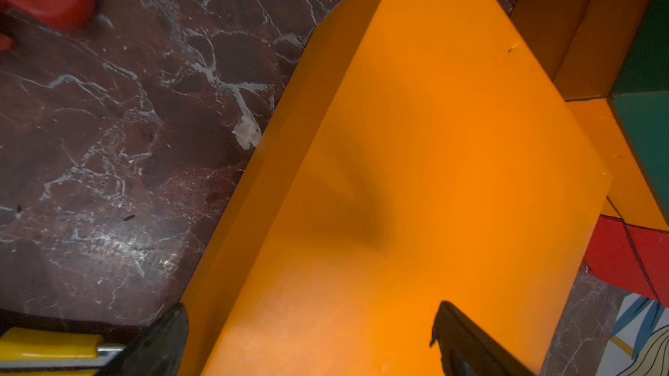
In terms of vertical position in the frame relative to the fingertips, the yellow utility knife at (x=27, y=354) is further down.
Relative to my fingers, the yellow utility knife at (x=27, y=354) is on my left.
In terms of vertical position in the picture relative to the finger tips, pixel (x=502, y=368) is further down.
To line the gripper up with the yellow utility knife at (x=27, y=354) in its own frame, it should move 0.171 meters to the left and 0.073 meters down.
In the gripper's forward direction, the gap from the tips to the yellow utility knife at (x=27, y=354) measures 0.026 meters.
